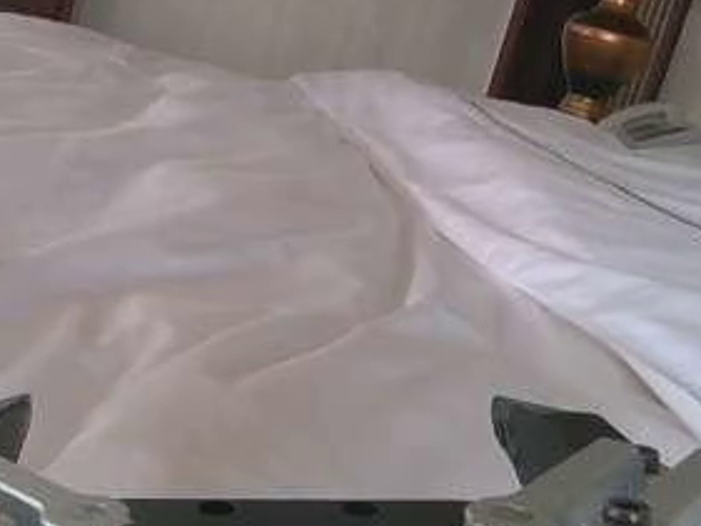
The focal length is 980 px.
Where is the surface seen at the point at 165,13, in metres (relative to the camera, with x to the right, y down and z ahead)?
(-0.674, -0.915, 3.475)

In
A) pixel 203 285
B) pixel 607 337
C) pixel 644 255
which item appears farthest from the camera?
pixel 644 255

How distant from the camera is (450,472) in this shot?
41.3 cm

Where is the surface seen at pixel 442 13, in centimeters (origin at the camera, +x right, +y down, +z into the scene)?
(34.0, -93.6, 367.3)

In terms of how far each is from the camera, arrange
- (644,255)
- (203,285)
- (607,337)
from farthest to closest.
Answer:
(644,255), (607,337), (203,285)

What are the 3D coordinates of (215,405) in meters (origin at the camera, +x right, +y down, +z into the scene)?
(-0.055, 0.057, 0.393)

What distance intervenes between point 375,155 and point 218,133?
0.868 ft

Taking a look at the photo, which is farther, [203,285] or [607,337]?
[607,337]

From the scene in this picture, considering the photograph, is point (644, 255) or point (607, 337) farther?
point (644, 255)

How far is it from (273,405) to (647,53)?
2242mm

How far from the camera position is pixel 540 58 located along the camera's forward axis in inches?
143.75

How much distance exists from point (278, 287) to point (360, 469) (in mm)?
206

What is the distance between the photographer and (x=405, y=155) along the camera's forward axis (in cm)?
111.1

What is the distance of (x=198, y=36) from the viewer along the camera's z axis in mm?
3525

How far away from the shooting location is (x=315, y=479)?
0.372 m

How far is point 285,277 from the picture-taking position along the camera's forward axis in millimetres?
595

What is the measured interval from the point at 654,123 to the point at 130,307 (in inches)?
74.28

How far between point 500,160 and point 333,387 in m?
0.565

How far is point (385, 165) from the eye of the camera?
1069 mm

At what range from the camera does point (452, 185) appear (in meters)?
0.971

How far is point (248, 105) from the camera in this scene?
43.44 inches

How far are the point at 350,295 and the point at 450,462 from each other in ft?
0.649
